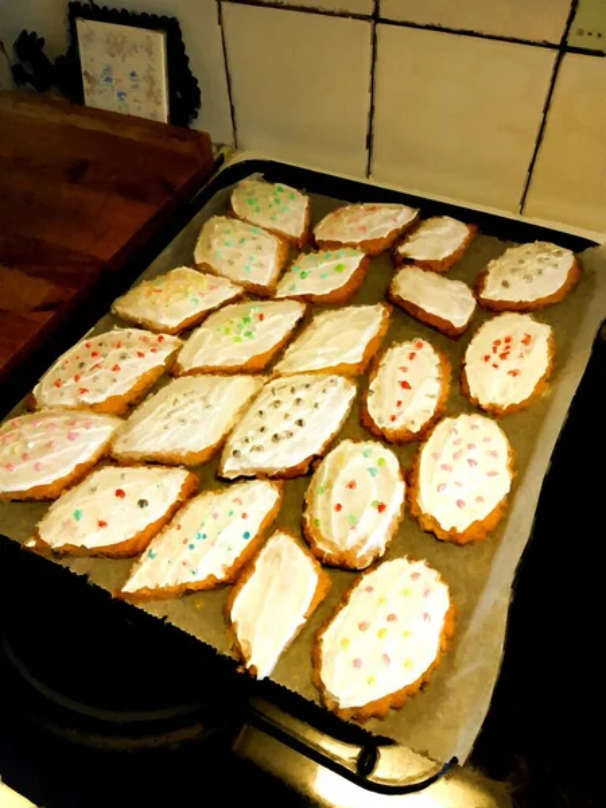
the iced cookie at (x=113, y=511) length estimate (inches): 4
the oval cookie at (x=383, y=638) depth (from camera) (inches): 21
